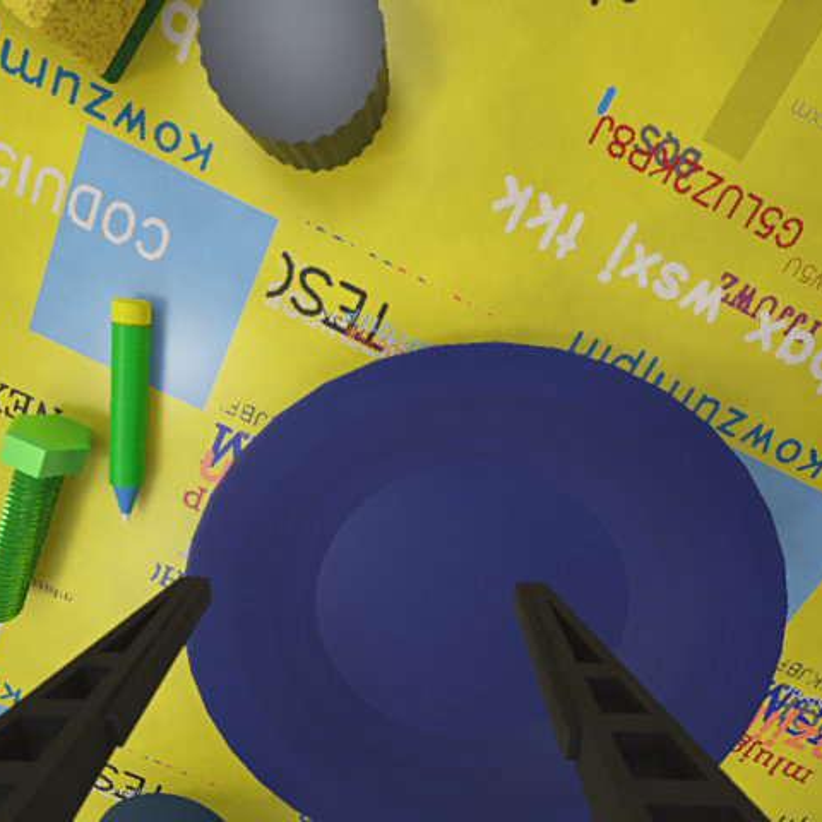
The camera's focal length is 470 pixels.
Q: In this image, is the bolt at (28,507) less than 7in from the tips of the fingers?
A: Yes
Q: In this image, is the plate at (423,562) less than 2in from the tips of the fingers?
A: No
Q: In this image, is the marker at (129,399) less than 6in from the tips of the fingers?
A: Yes
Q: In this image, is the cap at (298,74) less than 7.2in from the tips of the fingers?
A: Yes
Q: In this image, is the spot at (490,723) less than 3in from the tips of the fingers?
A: No
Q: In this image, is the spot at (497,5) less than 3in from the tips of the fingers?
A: No
